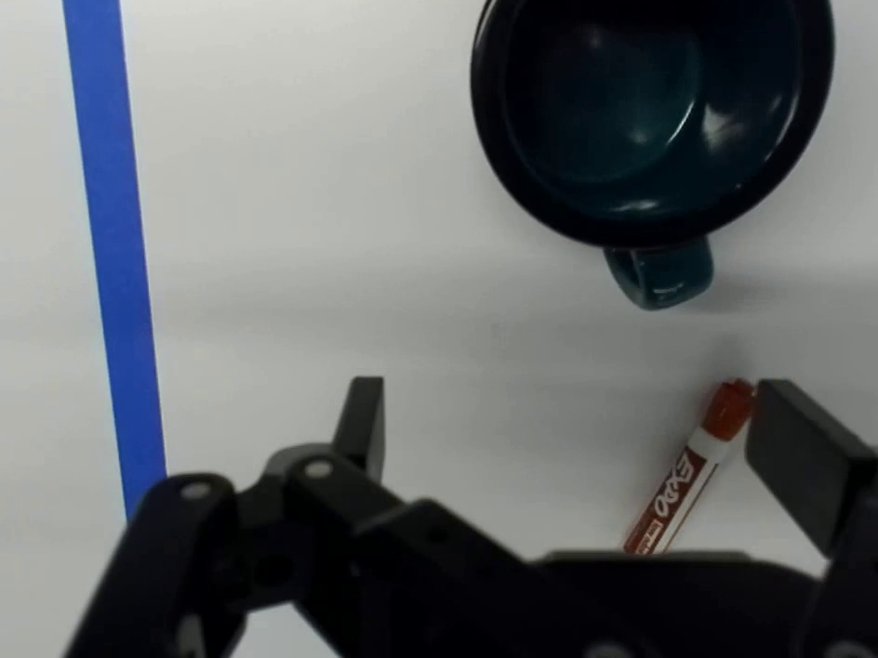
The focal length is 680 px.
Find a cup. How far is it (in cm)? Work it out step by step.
Position in the image: (645, 211)
Edge pixels: (483, 149), (804, 149)
Span in pixels = 804 - 483 = 321 px
True span ~ 9.9 cm
Depth = focal length * true span / span in pixels = 680 * 9.9 / 321 = 21.0 cm
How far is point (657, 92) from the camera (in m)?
0.268
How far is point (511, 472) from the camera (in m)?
0.337
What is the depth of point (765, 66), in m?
0.215
